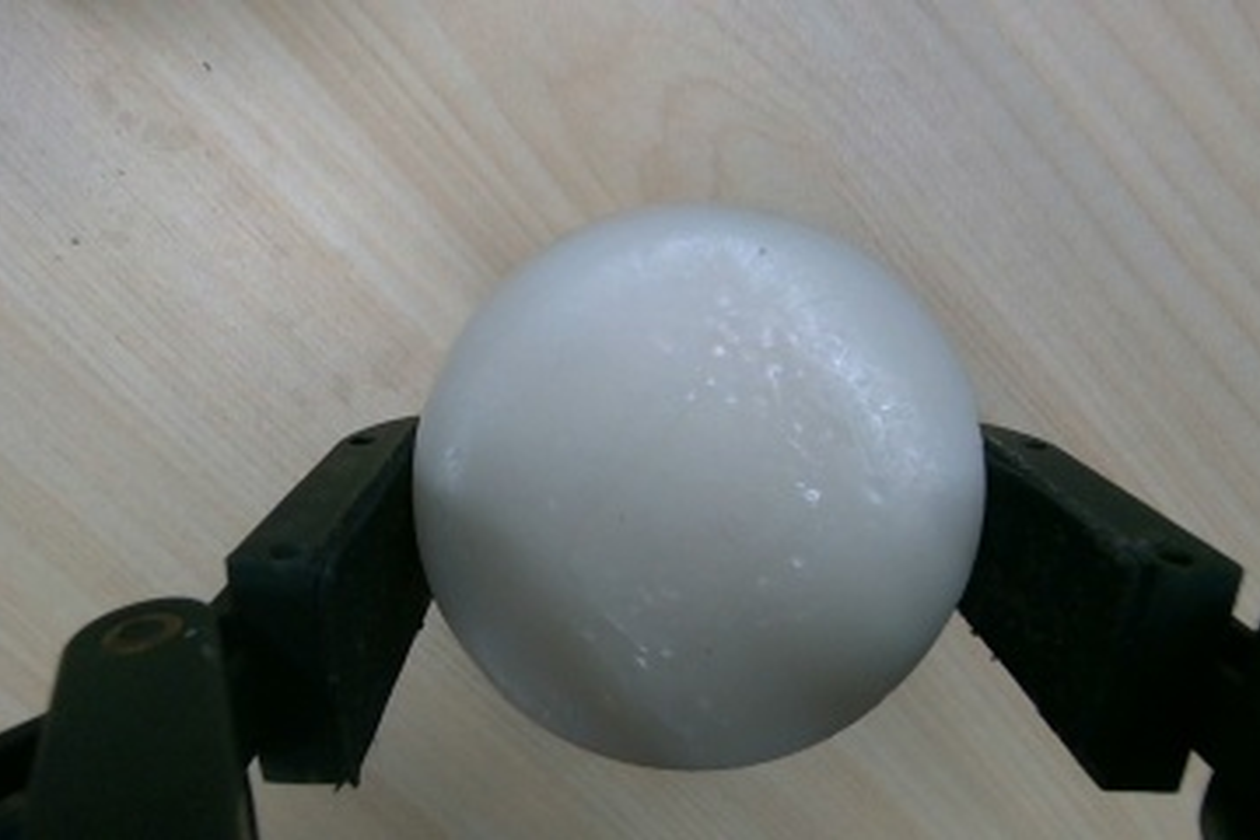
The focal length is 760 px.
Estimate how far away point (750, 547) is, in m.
0.07
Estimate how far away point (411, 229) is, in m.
0.15
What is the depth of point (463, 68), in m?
0.14
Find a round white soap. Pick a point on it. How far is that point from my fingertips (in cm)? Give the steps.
Where the fingertips would meet: at (678, 463), depth ~ 11.2 cm
Round white soap: at (698, 467), depth ~ 7.2 cm
Forward = object depth - fingertip depth = 7.2 - 11.2 = -4.0 cm
Right of the fingertips ~ -0.1 cm
Down from the fingertips ~ -0.2 cm
Distance = sqrt(forward**2 + right**2 + down**2) = sqrt((-4.0)**2 + (-0.1)**2 + (-0.2)**2) = 4.0 cm
